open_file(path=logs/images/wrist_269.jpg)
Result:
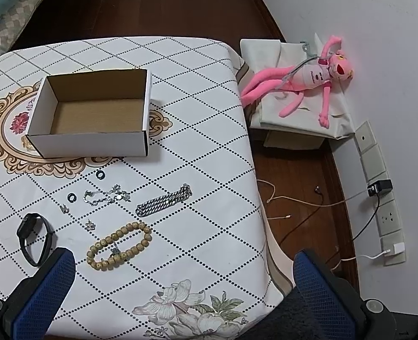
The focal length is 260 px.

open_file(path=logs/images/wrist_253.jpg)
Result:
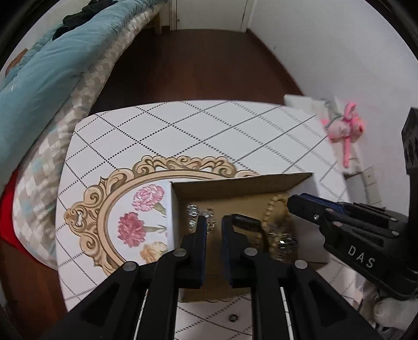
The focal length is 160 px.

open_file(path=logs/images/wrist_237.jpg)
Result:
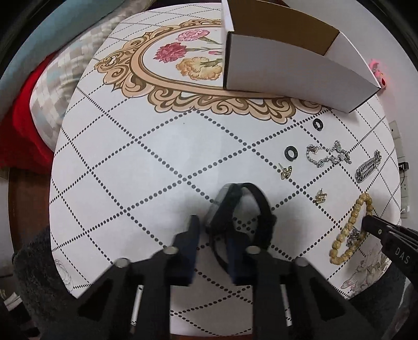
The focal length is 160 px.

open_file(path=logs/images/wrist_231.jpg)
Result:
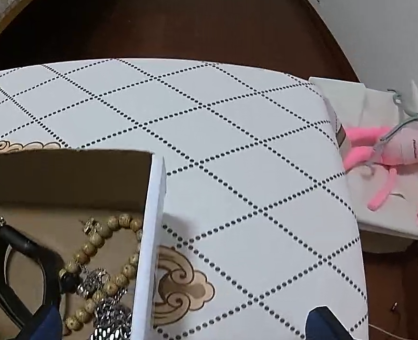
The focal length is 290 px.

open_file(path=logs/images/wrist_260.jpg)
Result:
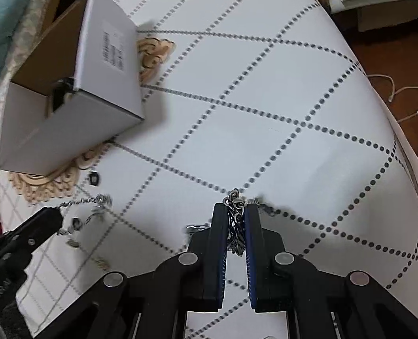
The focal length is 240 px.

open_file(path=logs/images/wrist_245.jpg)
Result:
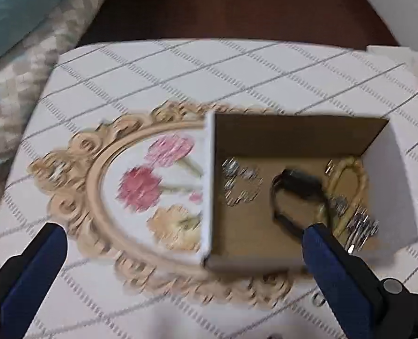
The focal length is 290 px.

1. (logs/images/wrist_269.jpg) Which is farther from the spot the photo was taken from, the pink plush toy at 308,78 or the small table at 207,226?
the pink plush toy
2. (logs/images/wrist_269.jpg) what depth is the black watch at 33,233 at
31.3 cm
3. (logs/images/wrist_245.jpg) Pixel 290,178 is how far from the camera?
25.4 cm
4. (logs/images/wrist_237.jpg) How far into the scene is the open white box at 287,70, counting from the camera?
10.9 cm
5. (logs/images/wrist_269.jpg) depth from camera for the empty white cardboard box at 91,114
41.0 cm
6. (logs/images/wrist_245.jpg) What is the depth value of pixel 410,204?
20.1 cm
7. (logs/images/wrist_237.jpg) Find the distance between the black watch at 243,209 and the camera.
13.2 cm
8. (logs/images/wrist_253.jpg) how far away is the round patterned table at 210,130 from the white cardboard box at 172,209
16.9 cm
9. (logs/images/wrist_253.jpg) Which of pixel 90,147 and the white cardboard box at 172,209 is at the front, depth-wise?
the white cardboard box at 172,209
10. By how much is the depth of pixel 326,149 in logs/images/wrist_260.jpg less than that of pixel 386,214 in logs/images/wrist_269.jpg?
50.2 cm
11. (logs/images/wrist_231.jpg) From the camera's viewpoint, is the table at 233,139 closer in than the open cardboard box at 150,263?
nope
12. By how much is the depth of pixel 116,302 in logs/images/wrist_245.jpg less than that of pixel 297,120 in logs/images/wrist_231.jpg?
5.4 cm
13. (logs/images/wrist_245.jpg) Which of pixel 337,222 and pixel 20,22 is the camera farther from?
pixel 20,22
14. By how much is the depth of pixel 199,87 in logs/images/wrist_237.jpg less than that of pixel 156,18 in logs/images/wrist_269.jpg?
109.3 cm
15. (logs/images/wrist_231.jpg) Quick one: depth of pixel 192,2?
135.2 cm
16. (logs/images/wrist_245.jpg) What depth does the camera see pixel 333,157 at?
29.3 cm
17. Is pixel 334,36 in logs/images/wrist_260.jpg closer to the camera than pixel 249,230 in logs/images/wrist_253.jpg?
yep
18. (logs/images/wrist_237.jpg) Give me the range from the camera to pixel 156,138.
14.2 cm
